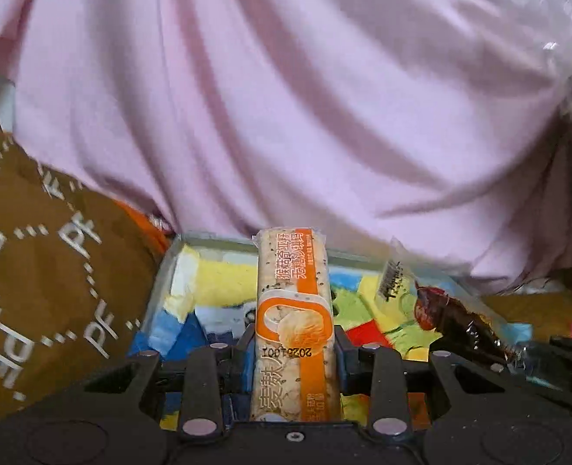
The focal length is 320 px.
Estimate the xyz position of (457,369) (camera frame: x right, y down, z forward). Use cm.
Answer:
(5.0, 3.9, 8.0)

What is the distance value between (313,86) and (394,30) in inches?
5.03

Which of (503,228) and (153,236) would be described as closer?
(153,236)

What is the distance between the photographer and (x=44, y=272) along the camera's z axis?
0.159m

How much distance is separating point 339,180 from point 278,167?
2.62 inches

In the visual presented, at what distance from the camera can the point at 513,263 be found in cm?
38.4

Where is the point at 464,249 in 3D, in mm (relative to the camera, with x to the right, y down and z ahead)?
(225, 19, 368)

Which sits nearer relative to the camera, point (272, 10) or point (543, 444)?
point (543, 444)

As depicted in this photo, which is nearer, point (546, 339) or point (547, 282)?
point (546, 339)

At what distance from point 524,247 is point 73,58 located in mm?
638

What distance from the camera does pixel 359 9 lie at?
301 mm

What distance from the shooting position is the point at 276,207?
1.075ft

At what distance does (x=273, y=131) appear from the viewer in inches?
12.39

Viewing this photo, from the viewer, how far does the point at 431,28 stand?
1.013ft

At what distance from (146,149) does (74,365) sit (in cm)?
21.5

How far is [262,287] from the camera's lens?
143 mm

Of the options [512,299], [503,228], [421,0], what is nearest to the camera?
[421,0]

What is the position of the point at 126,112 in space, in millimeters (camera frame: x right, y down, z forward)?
(-159, -122, 282)

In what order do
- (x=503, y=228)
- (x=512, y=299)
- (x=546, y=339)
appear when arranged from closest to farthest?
(x=546, y=339) < (x=512, y=299) < (x=503, y=228)

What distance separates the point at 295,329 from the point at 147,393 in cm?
6.9

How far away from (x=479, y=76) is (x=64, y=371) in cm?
52.0

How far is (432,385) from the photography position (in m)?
0.079

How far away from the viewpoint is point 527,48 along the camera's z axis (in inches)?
12.51
